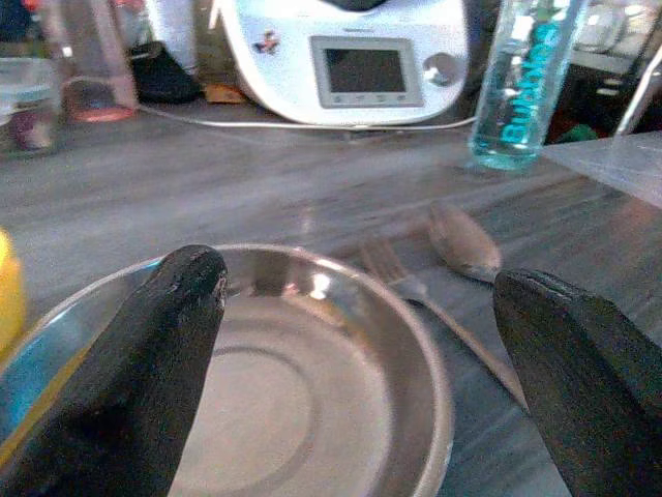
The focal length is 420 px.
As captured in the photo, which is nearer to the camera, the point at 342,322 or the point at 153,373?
the point at 153,373

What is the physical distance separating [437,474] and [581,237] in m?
0.25

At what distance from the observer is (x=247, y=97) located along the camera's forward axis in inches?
22.52

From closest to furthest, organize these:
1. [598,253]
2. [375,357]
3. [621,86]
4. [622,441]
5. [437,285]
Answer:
[622,441] < [375,357] < [437,285] < [598,253] < [621,86]

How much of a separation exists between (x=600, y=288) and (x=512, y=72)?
8.44 inches

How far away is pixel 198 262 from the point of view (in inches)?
3.49

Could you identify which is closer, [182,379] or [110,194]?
[182,379]

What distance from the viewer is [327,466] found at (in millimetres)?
154

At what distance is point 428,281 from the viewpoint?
254 millimetres

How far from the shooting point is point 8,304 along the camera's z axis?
157mm

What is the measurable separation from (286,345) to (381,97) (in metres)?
0.36

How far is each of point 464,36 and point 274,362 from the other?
1.617ft

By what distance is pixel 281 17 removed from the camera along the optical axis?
455 mm

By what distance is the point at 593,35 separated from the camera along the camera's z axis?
2.017 ft

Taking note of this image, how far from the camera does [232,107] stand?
0.54m

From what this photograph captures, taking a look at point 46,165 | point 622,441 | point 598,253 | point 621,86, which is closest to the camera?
point 622,441

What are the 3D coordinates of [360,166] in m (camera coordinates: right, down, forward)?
(0.025, -0.081, 0.408)

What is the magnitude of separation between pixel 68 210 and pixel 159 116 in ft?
0.75

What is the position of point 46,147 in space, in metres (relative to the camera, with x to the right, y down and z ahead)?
(-0.265, -0.093, 0.382)

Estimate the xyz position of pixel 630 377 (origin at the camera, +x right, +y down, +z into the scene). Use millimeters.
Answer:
(44, 19, 62)

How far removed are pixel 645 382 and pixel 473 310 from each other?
0.583ft

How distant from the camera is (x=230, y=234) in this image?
0.945 ft

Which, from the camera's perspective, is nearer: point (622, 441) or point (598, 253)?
point (622, 441)
